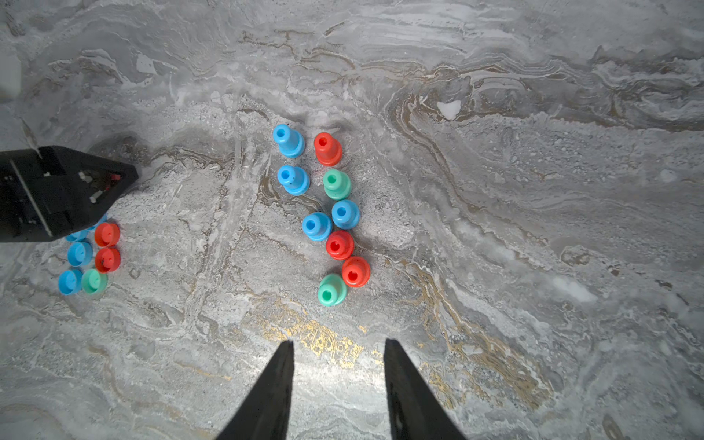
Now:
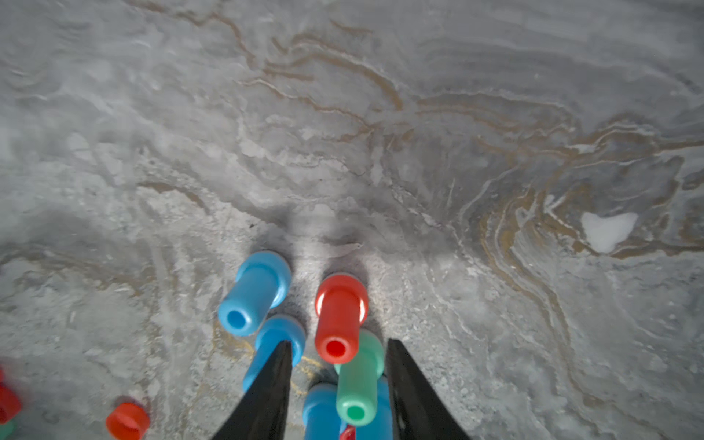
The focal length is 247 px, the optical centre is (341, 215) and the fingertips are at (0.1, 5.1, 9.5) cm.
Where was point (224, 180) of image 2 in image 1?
[278, 104]
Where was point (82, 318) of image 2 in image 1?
[185, 189]
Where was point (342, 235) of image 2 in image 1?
[330, 124]
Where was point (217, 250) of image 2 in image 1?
[269, 139]
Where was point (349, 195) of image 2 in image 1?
[334, 105]
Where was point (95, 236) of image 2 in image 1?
[208, 138]
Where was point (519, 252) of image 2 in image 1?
[413, 123]
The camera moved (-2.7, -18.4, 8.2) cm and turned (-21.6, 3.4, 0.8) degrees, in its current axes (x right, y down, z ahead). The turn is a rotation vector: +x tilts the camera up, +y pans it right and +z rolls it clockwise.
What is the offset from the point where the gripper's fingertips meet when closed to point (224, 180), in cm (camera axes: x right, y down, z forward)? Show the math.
In image 1: (278, 104)
Lens distortion: small, but non-square pixels can throw off triangulation
Depth by eye ≈ 12.1 cm
Right of the camera = (x - centre x) · depth / focal length = (224 - 341) · 12.1 / 247 = -5.7 cm
Down from the camera = (y - centre y) · depth / focal length = (180 - 215) · 12.1 / 247 = -1.7 cm
From the fingertips = (right, down, depth) - fingertips = (-5.7, -1.7, 12.1) - (0.1, 5.1, 9.5) = (-5.8, -6.8, 2.6) cm
Is that point where the fingertips would close? no
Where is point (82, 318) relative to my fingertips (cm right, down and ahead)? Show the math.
In image 1: (185, 189)
Lens distortion: small
Corrected for the turn = (185, 189) rotated by (21.6, -3.4, -0.8) degrees = (141, 85)
Shift in y = 85 - 318 = -233 px
Pixels from centre = 85 - 215 = -130 px
Depth = (focal length · move down - pixels from centre · move ahead) / shift = (247 · (-18.4) - (-130) · 8.2) / (-233) = (-4544.8 - (-1066)) / (-233) = -3478.8 / (-233) = 14.9 cm
Right of the camera ≈ -15.7 cm
Down from the camera ≈ 5.9 cm
From the fingertips = (right, down, depth) - fingertips = (-15.7, 5.9, 14.9) - (0.1, 5.1, 9.5) = (-15.8, 0.8, 5.4) cm
Is that point where the fingertips would close? no
